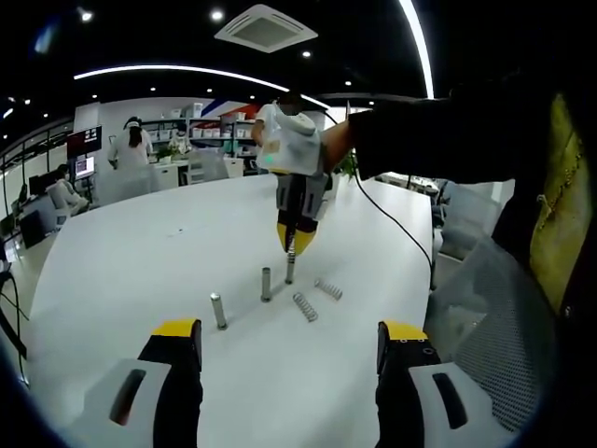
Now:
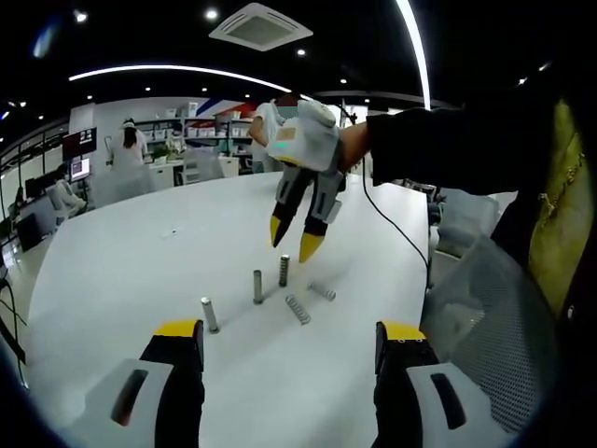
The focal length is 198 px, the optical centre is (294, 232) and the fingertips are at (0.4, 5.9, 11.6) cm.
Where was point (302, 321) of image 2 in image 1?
[309, 319]
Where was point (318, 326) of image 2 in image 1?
[324, 324]
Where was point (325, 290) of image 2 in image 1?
[332, 289]
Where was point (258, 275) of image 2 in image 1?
[267, 273]
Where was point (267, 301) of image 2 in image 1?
[274, 299]
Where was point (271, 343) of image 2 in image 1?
[279, 340]
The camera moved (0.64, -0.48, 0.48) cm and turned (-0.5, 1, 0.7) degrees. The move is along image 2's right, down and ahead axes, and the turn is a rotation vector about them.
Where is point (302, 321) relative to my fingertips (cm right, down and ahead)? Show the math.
Same point in image 1: (309, 319)
Lens distortion: small
Without the rotation = (309, 319) rotated by (0.5, -1, -0.7) degrees = (307, 317)
Disparity in x = 307 - 302 = 5 px, too small to triangulate
Depth by eye: about 26.2 cm
Right of the camera: about 1.2 cm
Down from the camera: about 12.7 cm
From the fingertips = (right, down, depth) - fingertips = (1.2, 12.7, 26.2) - (0.4, 5.9, 11.6) = (0.8, 6.8, 14.6) cm
Between the fingers? no
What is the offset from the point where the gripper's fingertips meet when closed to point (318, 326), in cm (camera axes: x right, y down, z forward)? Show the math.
Same point in image 1: (324, 324)
Lens distortion: small
Without the rotation = (324, 324) rotated by (0.5, -1, -0.7) degrees = (321, 321)
Disparity in y = 321 - 326 = -5 px, too small to triangulate
Depth by eye: about 25.7 cm
Right of the camera: about 3.5 cm
Down from the camera: about 13.3 cm
From the fingertips = (right, down, depth) - fingertips = (3.5, 13.3, 25.7) - (0.4, 5.9, 11.6) = (3.1, 7.4, 14.1) cm
Between the fingers? no
